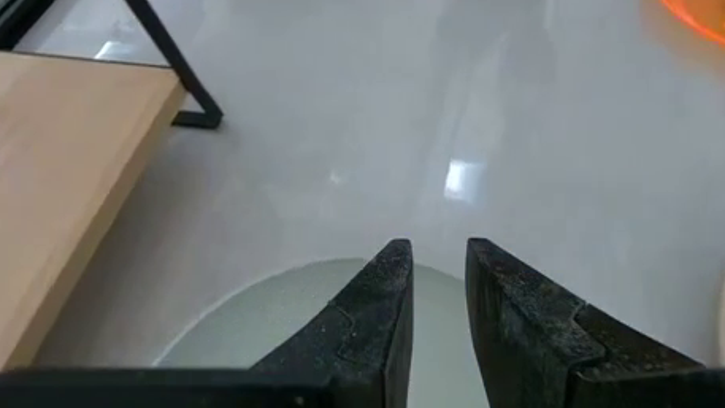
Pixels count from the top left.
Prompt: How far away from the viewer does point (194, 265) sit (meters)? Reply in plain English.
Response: Point (194, 265) is at a depth of 0.276 meters.

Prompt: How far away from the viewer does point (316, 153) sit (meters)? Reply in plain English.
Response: Point (316, 153) is at a depth of 0.301 meters.

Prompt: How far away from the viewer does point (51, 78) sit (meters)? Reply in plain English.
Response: Point (51, 78) is at a depth of 0.300 meters.

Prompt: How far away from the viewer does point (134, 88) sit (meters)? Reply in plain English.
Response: Point (134, 88) is at a depth of 0.285 meters.

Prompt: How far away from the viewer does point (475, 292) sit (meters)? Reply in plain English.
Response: Point (475, 292) is at a depth of 0.095 meters.

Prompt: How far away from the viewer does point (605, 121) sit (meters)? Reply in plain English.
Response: Point (605, 121) is at a depth of 0.277 meters.

